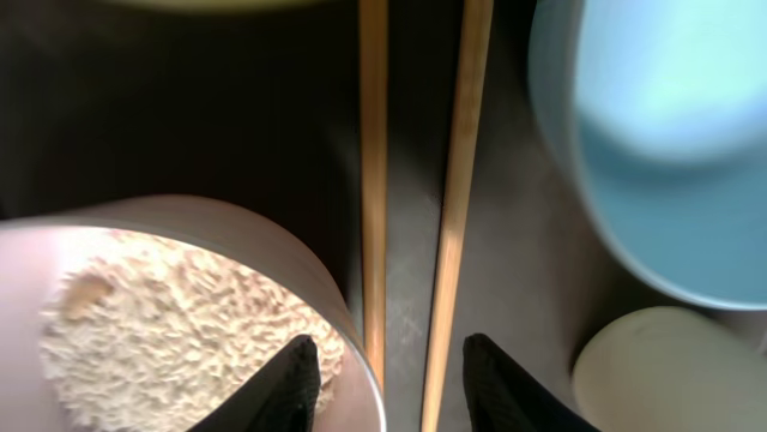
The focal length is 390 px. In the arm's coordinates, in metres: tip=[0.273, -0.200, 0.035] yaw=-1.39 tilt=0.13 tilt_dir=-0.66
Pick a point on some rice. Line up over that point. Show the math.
Rice: at (161, 346)
Where the gripper would land: (371, 271)
Error right in the picture: about -0.068 m
Error up in the picture: about -0.017 m
Picture right, in the arm's axes = (cos(yaw), sin(yaw)) = (cos(-1.39), sin(-1.39)) = (0.180, -0.984)
Picture up, in the arm's axes = (-sin(yaw), cos(yaw)) = (0.984, 0.180)
Move = error right * picture right + error up * picture up = -0.068 * (0.180, -0.984) + (-0.017) * (0.984, 0.180) = (-0.029, 0.064) m
Target = tip + move = (0.273, -0.200) + (-0.029, 0.064) = (0.244, -0.136) m
Length of the move = sqrt((-0.029)^2 + 0.064^2) = 0.070 m
Lined up before moving (within 0.02 m)? 0.070 >= 0.02, so no
